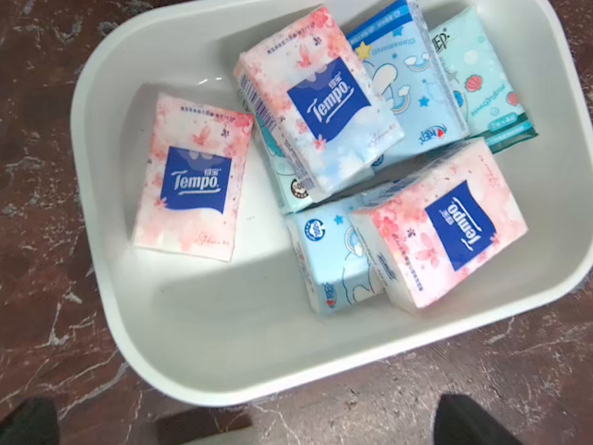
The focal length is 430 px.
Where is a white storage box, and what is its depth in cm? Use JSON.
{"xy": [218, 331], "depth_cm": 22.3}
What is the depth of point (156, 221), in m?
0.214
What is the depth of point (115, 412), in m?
0.232
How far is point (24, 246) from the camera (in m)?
0.235
